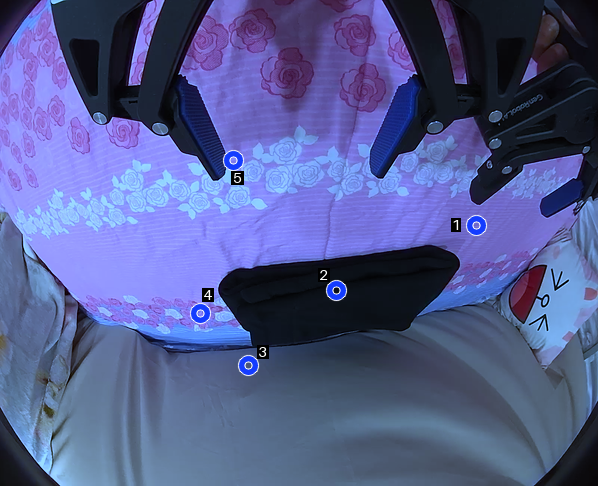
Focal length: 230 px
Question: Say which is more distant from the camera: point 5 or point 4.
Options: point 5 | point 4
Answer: point 4

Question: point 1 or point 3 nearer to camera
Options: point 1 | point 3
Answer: point 1

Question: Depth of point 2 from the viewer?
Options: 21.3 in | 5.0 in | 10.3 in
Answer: 10.3 in

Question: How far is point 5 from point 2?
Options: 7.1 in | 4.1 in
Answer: 7.1 in

